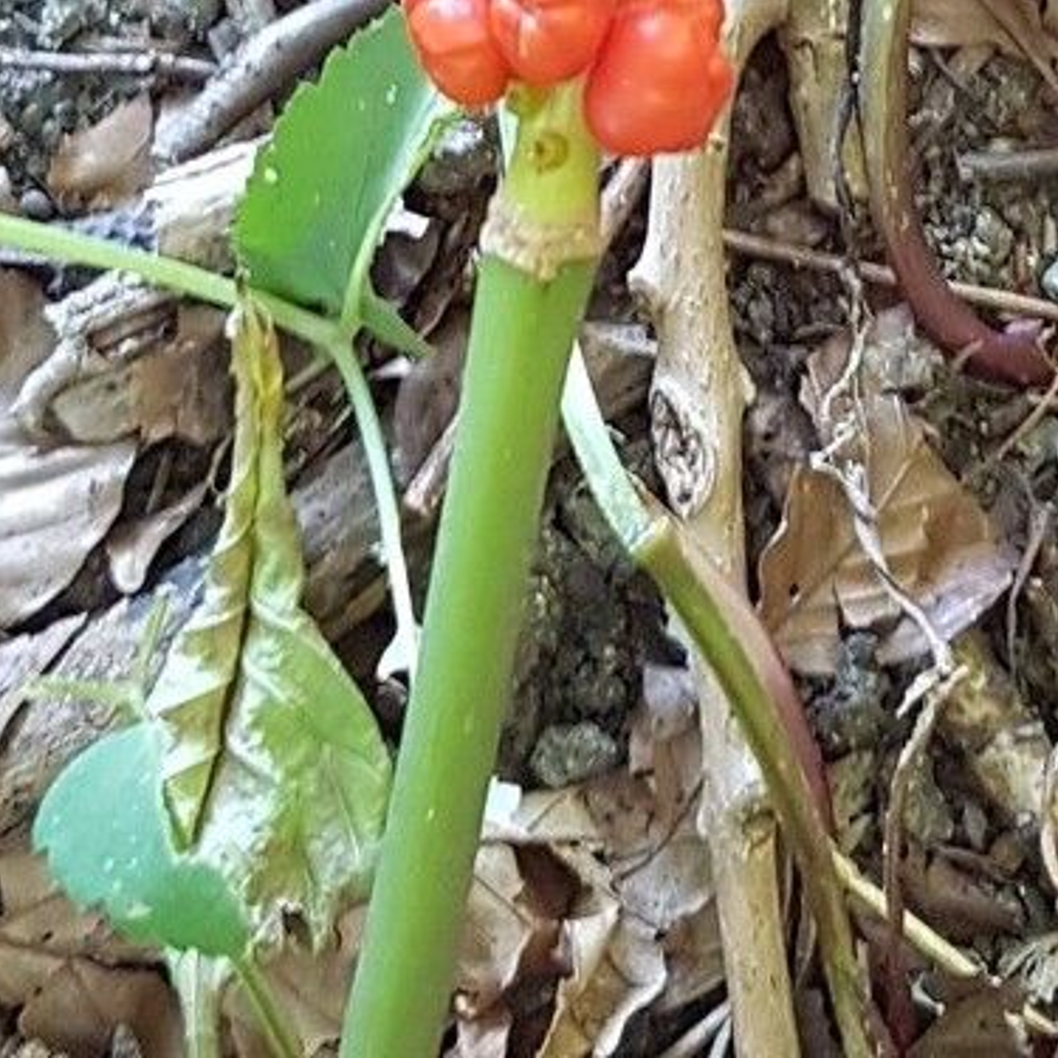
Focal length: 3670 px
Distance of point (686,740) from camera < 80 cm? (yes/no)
yes

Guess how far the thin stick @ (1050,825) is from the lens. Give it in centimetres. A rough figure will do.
approximately 35 cm

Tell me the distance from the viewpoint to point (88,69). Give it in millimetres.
approximately 367 mm

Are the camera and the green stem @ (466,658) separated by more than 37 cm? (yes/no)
no

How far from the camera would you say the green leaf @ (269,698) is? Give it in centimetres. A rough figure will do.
approximately 32 cm

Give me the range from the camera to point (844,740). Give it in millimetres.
approximately 352 mm

